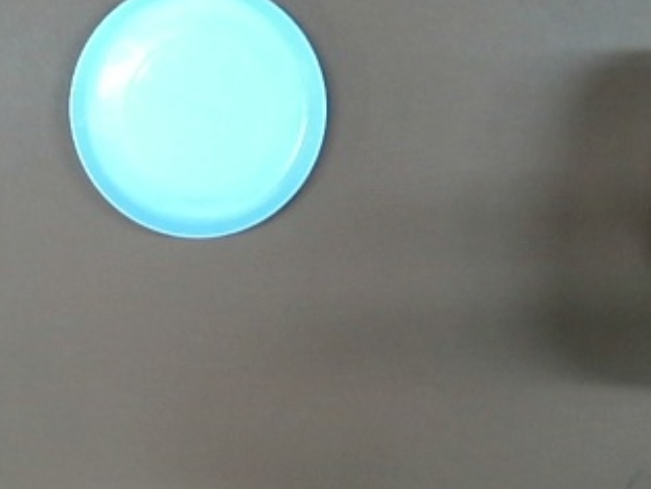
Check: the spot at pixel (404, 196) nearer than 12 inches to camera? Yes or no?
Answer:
No.
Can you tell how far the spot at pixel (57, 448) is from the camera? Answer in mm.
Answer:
Approximately 619 millimetres.
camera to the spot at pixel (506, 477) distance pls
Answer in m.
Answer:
Approximately 0.67 metres.
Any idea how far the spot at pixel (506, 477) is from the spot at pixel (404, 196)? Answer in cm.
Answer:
Approximately 24 centimetres.
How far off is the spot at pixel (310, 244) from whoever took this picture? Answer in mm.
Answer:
Approximately 619 millimetres.
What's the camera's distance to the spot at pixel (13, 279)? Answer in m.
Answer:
Approximately 0.59 metres.
